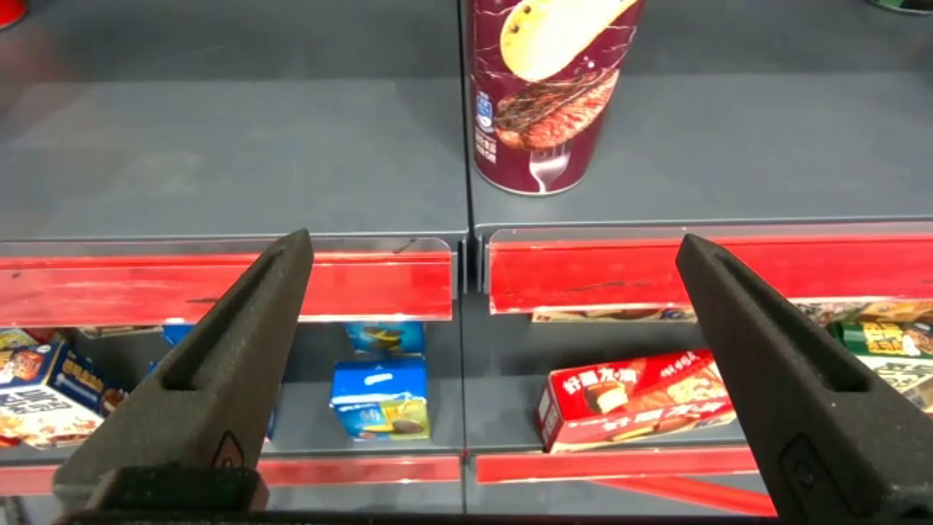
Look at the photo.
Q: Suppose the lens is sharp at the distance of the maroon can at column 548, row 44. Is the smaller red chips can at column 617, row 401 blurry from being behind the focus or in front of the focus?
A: Behind the focus.
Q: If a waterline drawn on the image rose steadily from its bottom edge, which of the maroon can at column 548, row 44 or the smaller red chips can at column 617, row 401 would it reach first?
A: The smaller red chips can.
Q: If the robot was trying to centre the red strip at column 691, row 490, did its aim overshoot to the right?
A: No.
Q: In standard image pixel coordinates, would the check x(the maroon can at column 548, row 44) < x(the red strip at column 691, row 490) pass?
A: Yes.
